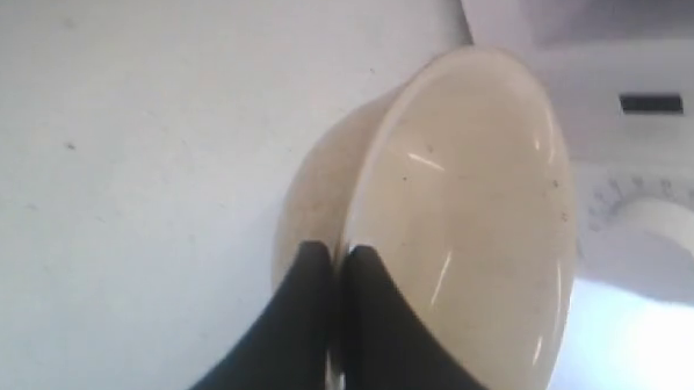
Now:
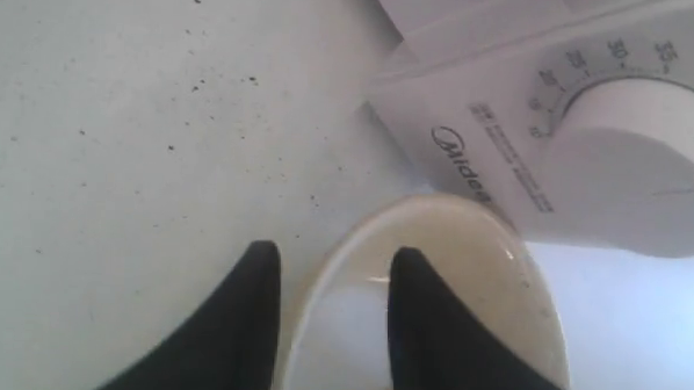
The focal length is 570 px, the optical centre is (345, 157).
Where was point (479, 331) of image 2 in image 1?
on the gripper
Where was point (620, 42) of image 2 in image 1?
[668, 181]
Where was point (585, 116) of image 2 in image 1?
[635, 216]
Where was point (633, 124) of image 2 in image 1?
[664, 229]
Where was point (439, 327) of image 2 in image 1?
on the gripper
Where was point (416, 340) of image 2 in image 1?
on the gripper
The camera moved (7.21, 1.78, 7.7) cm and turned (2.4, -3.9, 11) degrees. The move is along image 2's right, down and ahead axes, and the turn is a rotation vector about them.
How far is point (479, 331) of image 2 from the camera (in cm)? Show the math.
Match in image 1: it moves with the camera, so can't triangulate
Estimated depth ≈ 9.0 cm
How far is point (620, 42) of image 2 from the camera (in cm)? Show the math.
Match in image 1: (668, 181)
Lens distortion: small
With the camera's turn undone = (668, 181) rotated by (-2.4, 3.9, -11) degrees = (722, 138)
Parallax in x = 722 - 620 = 102 px
Pixels from centre = 722 - 345 = 377 px
Depth = (focal length * move right - pixels from centre * move ahead) / parallax = (570 * 7.21 - 377 * 7.7) / 102 = (4109.7 - 2902.9) / 102 = 1206.8 / 102 = 11.8 cm
